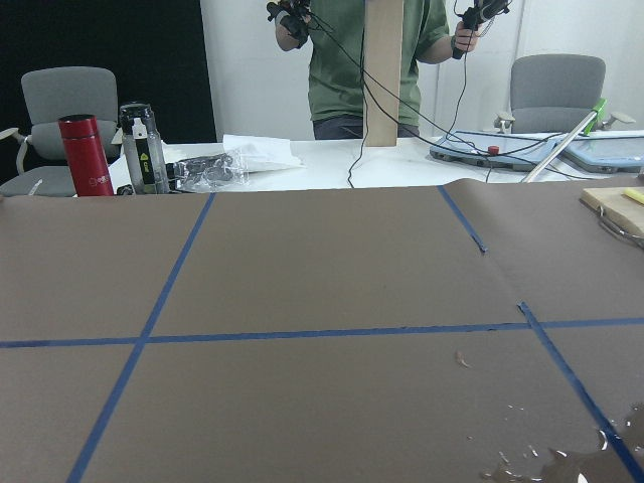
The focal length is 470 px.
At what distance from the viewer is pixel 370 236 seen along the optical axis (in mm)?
665

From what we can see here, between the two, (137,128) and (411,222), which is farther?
(137,128)

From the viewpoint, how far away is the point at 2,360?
45.4 cm

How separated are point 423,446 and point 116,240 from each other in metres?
0.513

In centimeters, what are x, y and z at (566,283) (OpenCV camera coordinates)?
(28.6, 4.6, 55.0)

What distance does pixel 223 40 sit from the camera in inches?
93.95

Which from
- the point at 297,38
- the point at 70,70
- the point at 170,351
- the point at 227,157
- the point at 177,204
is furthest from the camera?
the point at 70,70

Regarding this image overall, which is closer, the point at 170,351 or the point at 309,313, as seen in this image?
the point at 170,351

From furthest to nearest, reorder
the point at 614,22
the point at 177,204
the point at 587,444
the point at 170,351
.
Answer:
the point at 614,22 → the point at 177,204 → the point at 170,351 → the point at 587,444

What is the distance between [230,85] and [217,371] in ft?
7.535

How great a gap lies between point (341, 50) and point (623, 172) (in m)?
0.925

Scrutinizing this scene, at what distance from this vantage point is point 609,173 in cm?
113.9

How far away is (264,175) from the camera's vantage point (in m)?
1.186

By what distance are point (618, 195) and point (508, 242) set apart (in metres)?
0.236

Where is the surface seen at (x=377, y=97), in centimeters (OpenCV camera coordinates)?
(15.8, -41.9, 133.4)

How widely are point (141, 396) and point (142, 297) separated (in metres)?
0.161

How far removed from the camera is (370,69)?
1.304 metres

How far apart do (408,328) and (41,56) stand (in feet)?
8.212

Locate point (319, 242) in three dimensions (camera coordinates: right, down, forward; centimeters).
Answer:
(-0.4, -0.3, 65.4)

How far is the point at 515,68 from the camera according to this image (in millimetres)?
2252

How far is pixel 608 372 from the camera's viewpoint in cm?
42.0

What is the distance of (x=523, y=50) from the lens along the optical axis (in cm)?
250.8

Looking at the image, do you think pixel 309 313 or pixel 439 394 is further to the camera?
pixel 309 313
